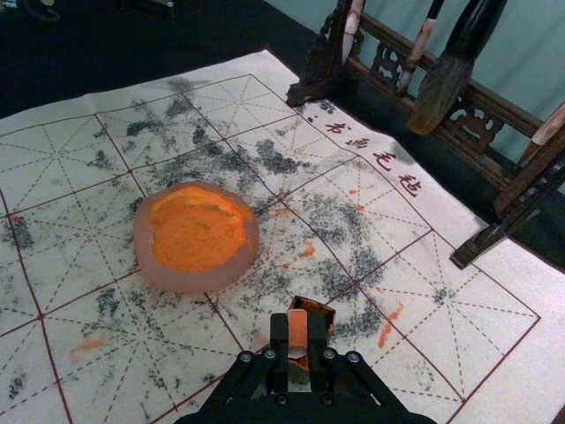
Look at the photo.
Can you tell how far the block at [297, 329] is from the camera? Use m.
Roughly 0.151 m from the viewpoint.
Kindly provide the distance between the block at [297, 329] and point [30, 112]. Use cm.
roughly 37.0 cm
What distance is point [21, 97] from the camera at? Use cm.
About 37.1 cm from the camera.
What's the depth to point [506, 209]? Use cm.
It's 25.8 cm away.
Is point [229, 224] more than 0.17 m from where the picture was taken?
yes
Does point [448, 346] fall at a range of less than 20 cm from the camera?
no
